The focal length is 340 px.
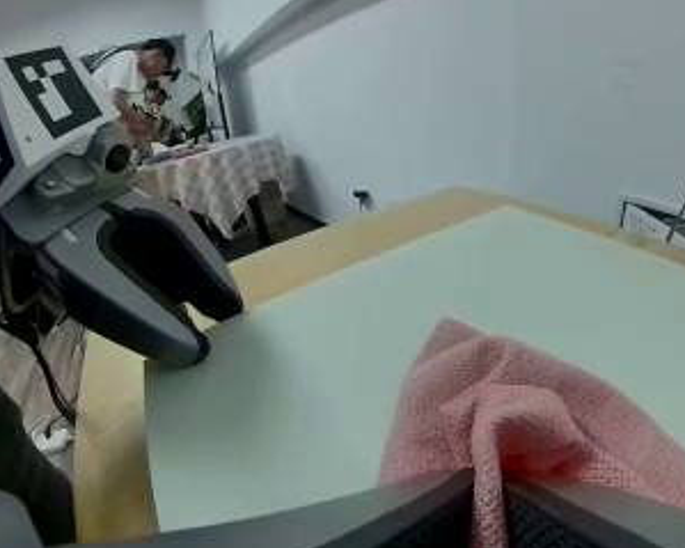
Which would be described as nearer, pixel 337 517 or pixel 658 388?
pixel 337 517

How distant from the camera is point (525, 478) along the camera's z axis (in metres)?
0.08

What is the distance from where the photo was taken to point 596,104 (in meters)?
0.58

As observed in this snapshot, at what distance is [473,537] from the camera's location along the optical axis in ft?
0.27

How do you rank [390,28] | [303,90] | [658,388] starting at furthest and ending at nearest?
[303,90] → [390,28] → [658,388]

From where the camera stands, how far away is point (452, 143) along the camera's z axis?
46.61 inches

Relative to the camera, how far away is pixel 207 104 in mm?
3909

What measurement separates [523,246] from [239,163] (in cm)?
211.3

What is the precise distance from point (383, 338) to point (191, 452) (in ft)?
0.34

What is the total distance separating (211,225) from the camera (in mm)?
2465

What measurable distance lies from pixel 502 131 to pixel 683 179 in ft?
1.94

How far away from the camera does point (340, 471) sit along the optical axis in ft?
0.39

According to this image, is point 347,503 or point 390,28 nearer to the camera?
point 347,503

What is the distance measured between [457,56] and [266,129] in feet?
7.74

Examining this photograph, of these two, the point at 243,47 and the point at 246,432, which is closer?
the point at 246,432

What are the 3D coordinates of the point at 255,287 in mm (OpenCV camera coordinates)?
(-97, 15, 408)

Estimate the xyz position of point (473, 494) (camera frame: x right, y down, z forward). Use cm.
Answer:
(3.3, 6.4, 8.4)

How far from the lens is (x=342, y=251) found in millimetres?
441

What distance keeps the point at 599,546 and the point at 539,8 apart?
38.85 inches

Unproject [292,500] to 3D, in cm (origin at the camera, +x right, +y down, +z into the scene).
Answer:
(-2.3, 7.7, 11.4)

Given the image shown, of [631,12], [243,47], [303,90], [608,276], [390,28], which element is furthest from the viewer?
[243,47]

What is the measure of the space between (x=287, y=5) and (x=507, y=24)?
4.883 feet

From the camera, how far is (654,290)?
0.15 m
